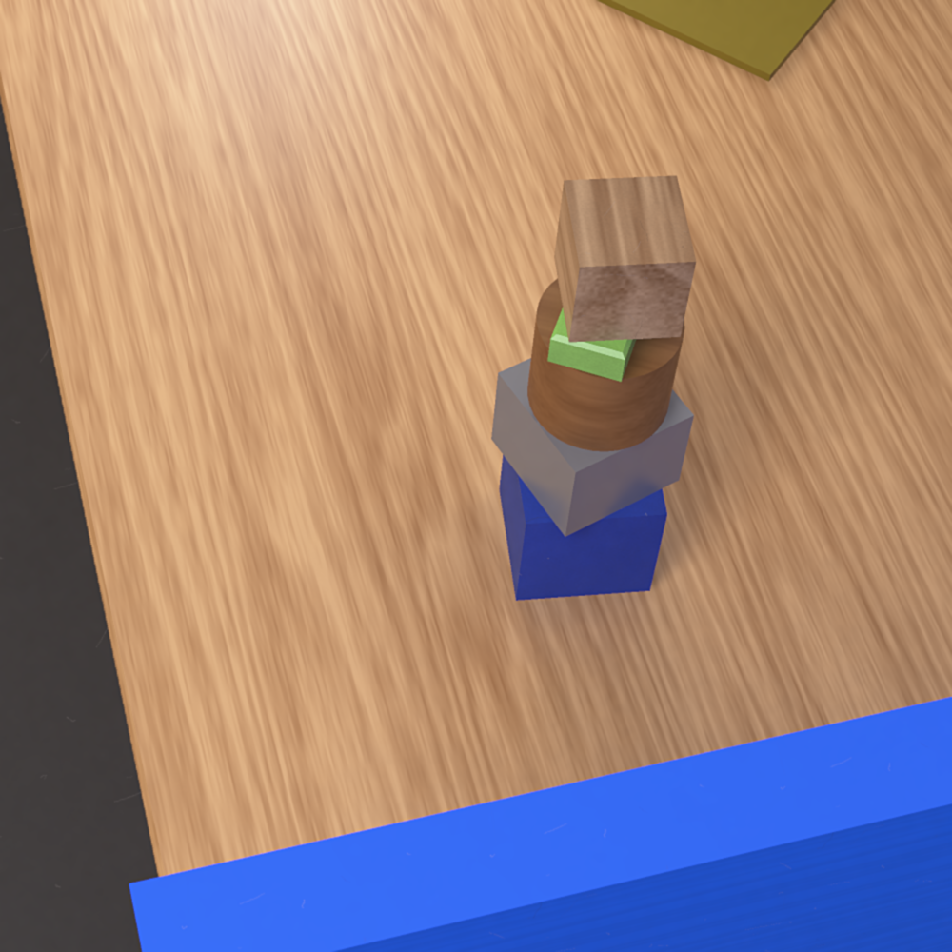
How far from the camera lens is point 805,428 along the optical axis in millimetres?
840

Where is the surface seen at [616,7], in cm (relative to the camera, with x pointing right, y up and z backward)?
(6.7, 22.3, -97.9)

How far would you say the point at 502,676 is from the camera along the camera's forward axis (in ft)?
2.508

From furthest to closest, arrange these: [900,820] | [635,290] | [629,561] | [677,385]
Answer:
[677,385], [629,561], [635,290], [900,820]

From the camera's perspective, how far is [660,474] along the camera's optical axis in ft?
2.443

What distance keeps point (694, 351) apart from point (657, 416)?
0.155 metres

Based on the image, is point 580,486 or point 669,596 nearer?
point 580,486

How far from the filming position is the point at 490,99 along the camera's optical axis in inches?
37.03

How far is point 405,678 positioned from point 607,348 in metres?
0.164

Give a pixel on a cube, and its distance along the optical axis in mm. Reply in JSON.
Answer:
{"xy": [624, 258], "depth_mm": 642}

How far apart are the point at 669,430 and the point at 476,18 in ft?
1.070

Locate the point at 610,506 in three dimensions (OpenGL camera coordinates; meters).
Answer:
(0.049, -0.011, -0.742)

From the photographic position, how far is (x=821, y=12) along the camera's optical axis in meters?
0.981

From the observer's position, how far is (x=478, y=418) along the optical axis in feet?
2.736

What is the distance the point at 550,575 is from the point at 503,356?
0.393 ft

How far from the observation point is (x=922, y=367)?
862 mm

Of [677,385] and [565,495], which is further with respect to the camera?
[677,385]

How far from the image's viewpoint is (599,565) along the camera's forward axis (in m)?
0.770
